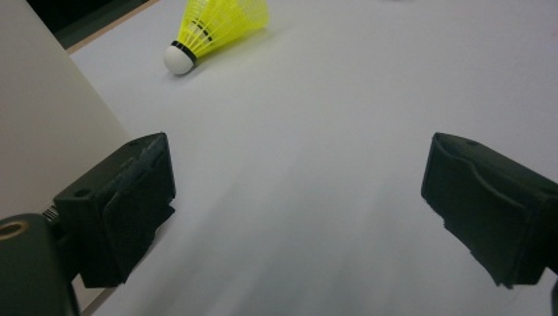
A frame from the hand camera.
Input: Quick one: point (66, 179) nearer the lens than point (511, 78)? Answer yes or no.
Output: yes
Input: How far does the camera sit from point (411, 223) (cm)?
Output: 13.4 centimeters
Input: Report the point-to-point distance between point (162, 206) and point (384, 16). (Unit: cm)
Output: 27.1 centimeters
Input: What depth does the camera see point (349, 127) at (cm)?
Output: 18.5 centimeters
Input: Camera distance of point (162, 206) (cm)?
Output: 9.1 centimeters
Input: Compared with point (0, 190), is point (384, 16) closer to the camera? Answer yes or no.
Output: no
